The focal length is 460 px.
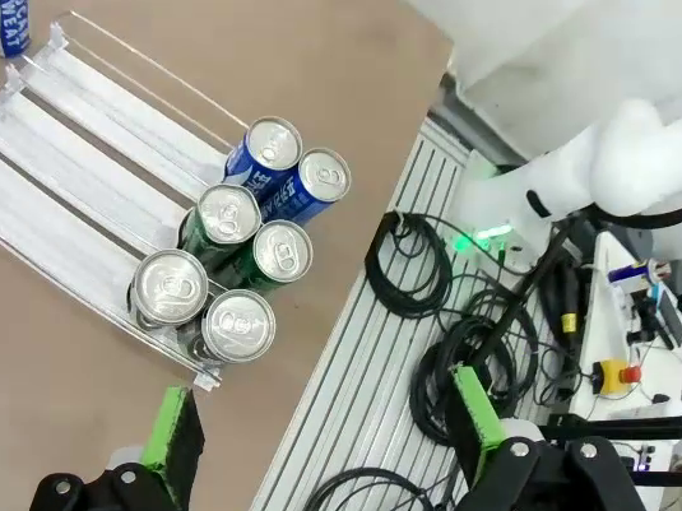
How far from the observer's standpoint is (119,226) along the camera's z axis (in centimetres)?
43.1

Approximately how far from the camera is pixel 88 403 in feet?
1.26

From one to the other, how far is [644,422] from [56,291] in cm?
87.7

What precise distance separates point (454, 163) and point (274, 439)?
0.65 metres

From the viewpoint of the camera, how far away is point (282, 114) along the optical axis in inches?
22.10

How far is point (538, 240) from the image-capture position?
811 mm

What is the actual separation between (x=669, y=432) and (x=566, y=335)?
0.35 meters

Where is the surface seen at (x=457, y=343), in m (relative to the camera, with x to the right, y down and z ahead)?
(0.195, 0.148, 0.751)

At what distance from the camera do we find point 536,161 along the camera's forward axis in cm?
74.2

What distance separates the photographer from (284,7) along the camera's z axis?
0.61 m

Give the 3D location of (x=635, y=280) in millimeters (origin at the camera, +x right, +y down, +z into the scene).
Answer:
(679, 61, 914)

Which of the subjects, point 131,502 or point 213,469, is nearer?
point 131,502

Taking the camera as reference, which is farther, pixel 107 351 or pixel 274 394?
pixel 274 394

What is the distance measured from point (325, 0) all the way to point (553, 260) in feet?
2.34

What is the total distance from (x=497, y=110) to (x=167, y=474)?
217.8 cm

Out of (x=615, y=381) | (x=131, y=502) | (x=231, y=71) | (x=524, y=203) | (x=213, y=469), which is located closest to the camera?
(x=131, y=502)

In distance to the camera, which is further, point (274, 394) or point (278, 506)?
point (278, 506)

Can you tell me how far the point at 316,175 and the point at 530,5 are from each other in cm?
156.3

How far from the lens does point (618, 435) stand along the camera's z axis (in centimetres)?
67.4

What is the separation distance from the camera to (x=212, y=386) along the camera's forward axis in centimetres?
44.4

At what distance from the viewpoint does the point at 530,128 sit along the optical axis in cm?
197.7

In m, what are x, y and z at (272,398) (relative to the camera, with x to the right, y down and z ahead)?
(-0.073, 0.153, 0.475)

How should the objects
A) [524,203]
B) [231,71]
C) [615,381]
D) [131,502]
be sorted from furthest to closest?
[615,381] → [524,203] → [231,71] → [131,502]
